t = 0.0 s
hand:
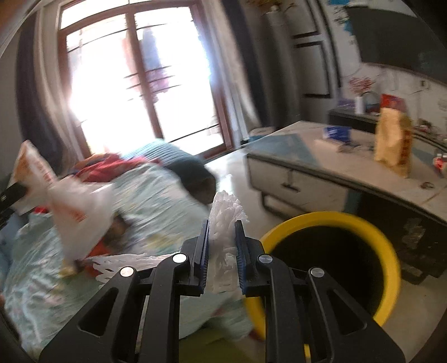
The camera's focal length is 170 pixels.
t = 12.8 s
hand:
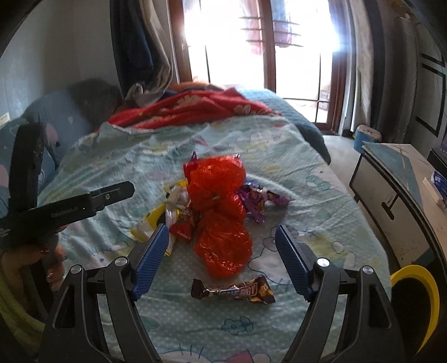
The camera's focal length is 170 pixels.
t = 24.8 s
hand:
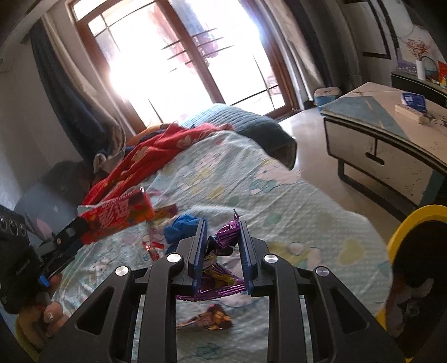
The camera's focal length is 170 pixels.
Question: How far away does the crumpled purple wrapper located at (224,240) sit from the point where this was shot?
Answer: 0.114 m

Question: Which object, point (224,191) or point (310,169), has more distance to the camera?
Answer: Point (310,169)

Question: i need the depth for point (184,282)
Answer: 0.065 m

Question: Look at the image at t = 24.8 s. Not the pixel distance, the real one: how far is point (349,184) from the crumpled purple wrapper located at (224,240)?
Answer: 0.999 m

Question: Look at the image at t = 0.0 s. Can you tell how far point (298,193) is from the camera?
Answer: 0.767 m

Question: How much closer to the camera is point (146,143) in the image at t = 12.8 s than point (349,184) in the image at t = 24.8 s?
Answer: 0.372 m

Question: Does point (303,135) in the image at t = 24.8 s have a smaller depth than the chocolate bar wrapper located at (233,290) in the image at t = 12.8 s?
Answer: Nope

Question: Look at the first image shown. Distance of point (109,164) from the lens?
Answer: 0.603 m

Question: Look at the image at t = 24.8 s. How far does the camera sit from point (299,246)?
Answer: 0.173 m

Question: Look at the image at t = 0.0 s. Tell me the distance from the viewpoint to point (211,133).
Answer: 2.099 m

